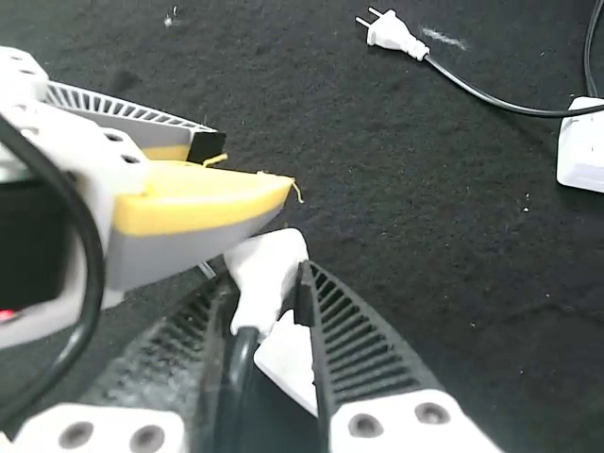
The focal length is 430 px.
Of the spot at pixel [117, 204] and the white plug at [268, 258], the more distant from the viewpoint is the white plug at [268, 258].
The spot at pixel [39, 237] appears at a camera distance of 3.2in.
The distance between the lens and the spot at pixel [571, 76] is 10.2in.
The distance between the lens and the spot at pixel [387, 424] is 2.9in.
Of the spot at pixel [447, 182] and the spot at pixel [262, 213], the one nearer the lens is the spot at pixel [262, 213].
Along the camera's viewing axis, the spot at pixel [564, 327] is 7.2in out.
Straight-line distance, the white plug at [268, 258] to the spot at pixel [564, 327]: 5.5in.
